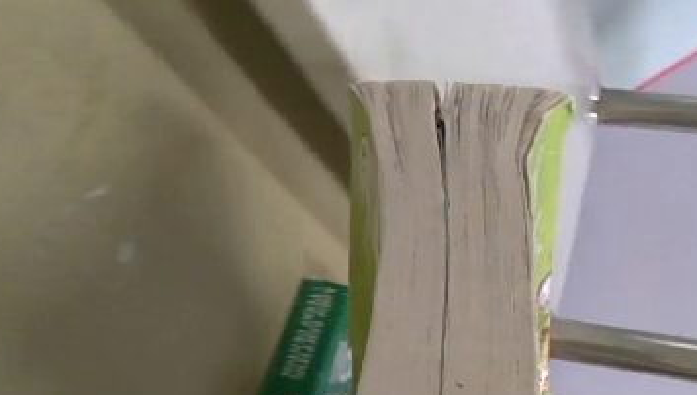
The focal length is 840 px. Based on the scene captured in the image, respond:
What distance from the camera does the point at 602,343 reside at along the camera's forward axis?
467 mm

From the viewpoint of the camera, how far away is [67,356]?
24.0 centimetres

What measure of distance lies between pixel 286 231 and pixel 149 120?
8.9cm

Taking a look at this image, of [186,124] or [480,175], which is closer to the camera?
[480,175]

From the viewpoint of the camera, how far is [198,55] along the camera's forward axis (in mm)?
278

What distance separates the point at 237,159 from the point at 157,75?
50mm

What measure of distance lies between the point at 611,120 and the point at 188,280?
34.7 cm

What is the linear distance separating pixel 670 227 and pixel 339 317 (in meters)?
0.620

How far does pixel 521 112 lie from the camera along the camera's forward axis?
14.8 centimetres

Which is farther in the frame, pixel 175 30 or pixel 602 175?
pixel 602 175

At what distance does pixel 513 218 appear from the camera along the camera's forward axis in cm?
13.2

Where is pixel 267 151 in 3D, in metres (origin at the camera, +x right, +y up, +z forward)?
(-0.028, 0.016, 0.318)

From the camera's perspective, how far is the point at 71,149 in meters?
0.234

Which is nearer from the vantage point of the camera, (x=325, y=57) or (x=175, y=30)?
(x=325, y=57)

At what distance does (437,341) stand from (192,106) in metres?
0.179

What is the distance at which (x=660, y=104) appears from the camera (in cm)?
52.3

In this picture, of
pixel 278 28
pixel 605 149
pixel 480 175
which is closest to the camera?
pixel 480 175

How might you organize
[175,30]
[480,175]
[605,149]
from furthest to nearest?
[605,149]
[175,30]
[480,175]

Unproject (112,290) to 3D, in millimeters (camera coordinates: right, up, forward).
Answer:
(-66, -27, 253)

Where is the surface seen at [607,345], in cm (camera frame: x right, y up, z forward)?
(14.9, -8.5, 46.5)

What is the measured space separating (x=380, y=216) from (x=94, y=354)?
14.2 cm

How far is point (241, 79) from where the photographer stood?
0.299m

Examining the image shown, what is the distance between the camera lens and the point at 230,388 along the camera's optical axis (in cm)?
31.1
